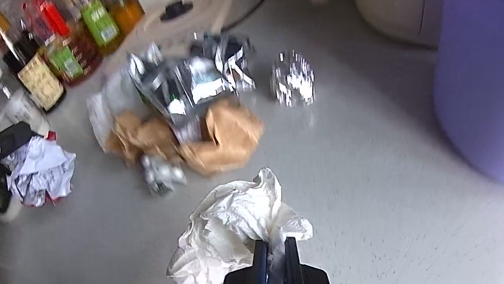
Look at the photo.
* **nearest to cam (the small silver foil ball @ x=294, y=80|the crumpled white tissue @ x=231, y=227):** the crumpled white tissue
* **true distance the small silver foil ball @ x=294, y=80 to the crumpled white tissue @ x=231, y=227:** 147 millimetres
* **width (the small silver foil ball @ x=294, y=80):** 37 millimetres
